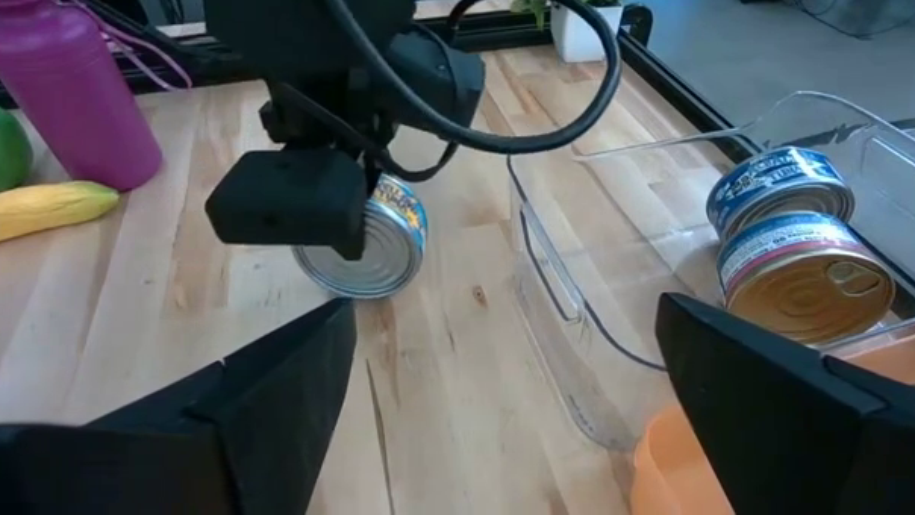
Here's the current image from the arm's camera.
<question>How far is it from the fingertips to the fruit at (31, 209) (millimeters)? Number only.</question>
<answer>436</answer>
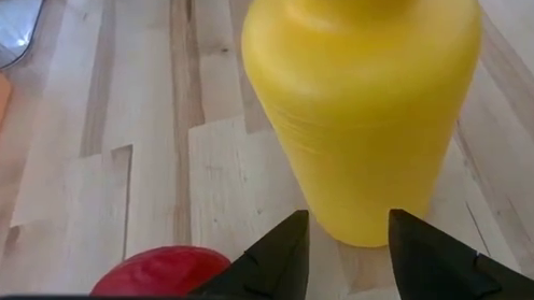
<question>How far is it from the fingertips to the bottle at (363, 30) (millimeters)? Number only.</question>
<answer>56</answer>
